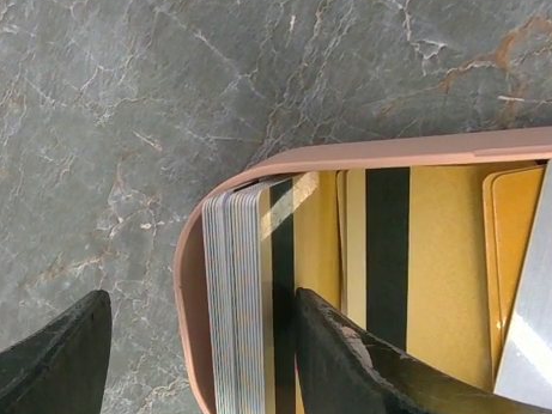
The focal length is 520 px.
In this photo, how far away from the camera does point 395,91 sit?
16.8 cm

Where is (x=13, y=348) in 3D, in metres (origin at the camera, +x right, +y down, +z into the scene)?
(-0.050, 0.027, 0.091)

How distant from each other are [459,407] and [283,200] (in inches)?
3.03

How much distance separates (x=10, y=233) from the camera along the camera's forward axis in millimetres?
220

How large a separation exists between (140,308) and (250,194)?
10.7cm

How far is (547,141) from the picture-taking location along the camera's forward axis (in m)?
0.13

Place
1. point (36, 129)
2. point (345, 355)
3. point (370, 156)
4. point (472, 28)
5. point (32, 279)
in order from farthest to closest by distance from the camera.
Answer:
point (32, 279), point (36, 129), point (472, 28), point (370, 156), point (345, 355)

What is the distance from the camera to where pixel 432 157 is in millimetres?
128

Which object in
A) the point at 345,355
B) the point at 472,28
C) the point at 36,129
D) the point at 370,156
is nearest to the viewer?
the point at 345,355

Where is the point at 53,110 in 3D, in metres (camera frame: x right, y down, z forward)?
(-0.089, -0.039, 0.198)

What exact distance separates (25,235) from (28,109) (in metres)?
0.06

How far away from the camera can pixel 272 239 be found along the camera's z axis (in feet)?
0.44

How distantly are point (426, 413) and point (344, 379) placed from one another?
3.0 cm

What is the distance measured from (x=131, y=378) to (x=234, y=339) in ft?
0.36

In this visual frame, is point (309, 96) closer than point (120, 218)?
Yes

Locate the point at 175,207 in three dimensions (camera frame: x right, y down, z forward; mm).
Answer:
(-39, 0, 196)

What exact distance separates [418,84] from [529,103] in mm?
31

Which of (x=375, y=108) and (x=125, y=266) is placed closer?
(x=375, y=108)

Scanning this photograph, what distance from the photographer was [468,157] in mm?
126

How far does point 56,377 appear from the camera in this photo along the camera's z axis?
87mm

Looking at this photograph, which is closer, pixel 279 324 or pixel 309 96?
pixel 279 324

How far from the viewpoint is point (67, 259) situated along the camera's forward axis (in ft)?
0.70

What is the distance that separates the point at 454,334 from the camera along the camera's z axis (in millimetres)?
163
